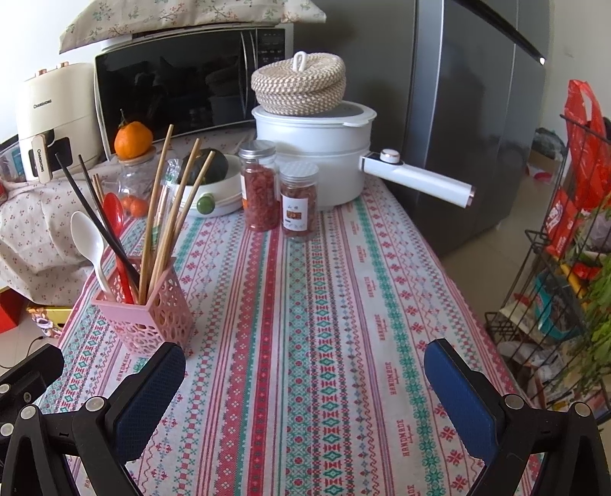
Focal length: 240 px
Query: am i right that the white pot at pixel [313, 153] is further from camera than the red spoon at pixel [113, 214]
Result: yes
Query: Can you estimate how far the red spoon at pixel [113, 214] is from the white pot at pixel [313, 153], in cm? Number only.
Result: 32
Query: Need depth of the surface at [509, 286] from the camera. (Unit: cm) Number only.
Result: 84
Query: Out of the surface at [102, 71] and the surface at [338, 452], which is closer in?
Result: surface at [338, 452]
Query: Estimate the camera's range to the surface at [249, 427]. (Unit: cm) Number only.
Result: 23
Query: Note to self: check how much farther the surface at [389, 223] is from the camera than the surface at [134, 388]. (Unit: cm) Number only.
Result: 45
